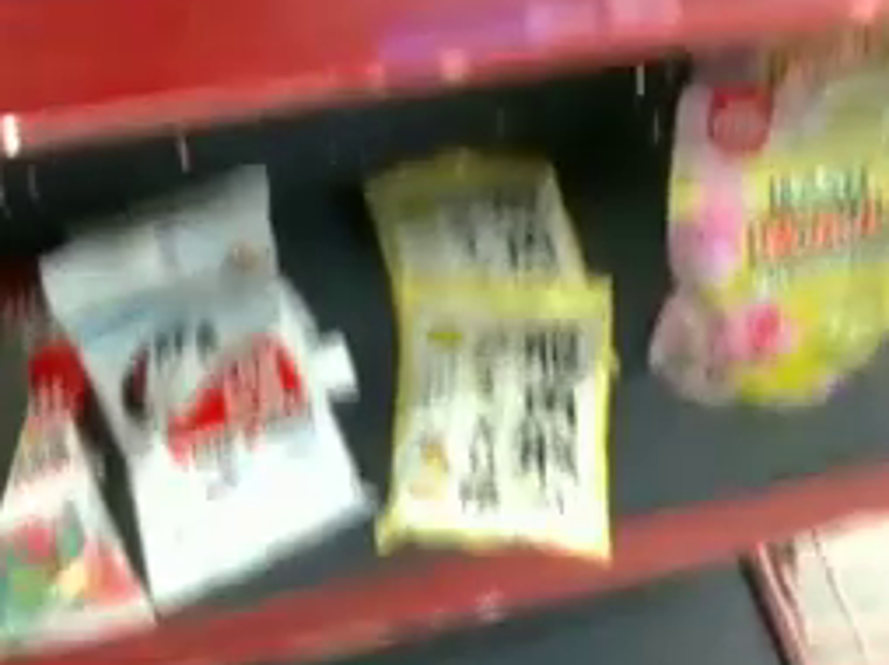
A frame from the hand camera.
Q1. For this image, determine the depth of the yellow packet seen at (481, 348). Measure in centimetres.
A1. I'd estimate 70.8 cm.

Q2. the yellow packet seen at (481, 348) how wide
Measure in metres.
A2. About 0.123 m.

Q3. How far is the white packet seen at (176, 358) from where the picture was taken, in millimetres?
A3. That's 670 mm.

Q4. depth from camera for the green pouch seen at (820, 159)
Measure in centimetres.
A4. Roughly 60.6 cm from the viewpoint.

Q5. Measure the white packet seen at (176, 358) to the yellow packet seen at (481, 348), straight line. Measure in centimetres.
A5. Close to 18.4 cm.

